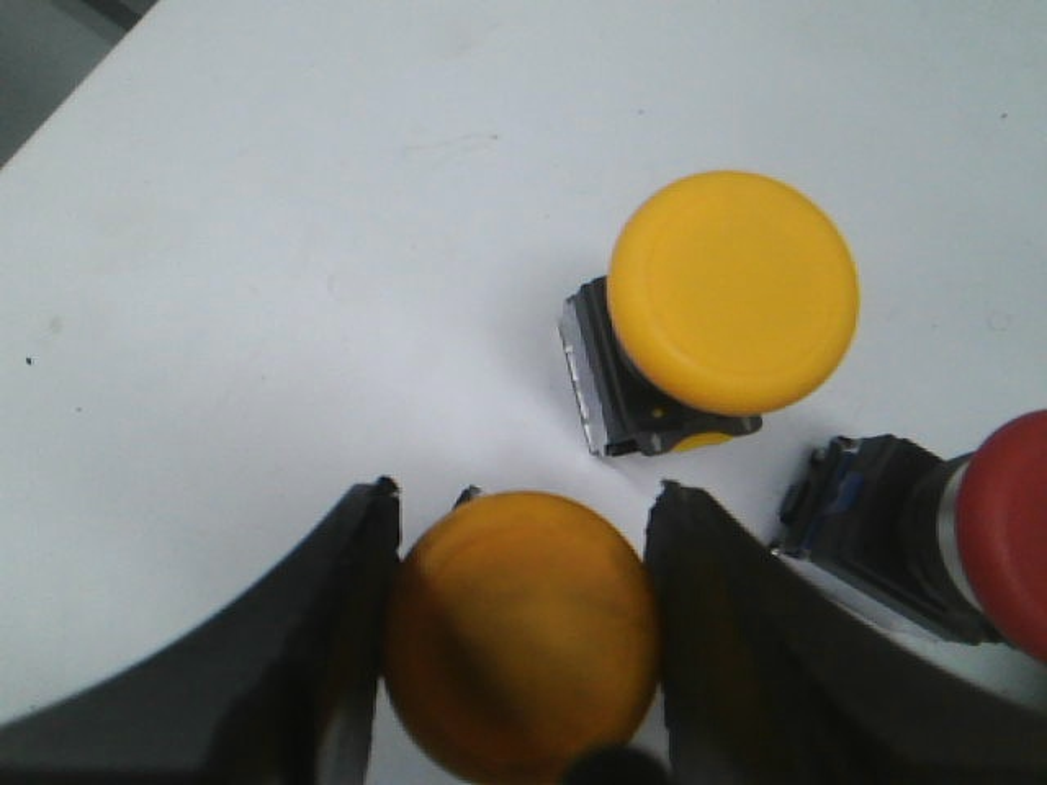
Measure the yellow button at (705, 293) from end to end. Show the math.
Real size ≈ 3.8 cm
Endpoints: (609, 293), (858, 293)
Size in pixels = 858 - 609 = 249 px
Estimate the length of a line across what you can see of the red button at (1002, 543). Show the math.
Real size ≈ 2.9 cm
Endpoints: (1002, 427), (1002, 632)
Size in pixels = 632 - 427 = 205 px
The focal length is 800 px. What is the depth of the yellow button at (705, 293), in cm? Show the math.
Distance = focal length * real size / size in pixels = 800 * 3.8 / 249 = 12.2 cm
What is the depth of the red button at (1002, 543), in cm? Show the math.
Distance = focal length * real size / size in pixels = 800 * 2.9 / 205 = 11.3 cm
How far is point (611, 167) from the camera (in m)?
0.206
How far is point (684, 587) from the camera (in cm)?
10.8
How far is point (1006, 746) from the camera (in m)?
0.062
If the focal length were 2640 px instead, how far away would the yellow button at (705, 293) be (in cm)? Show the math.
Distance = focal length * real size / size in pixels = 2640 * 3.8 / 249 = 40.3 cm
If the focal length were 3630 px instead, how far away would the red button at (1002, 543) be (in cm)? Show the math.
Distance = focal length * real size / size in pixels = 3630 * 2.9 / 205 = 51.4 cm
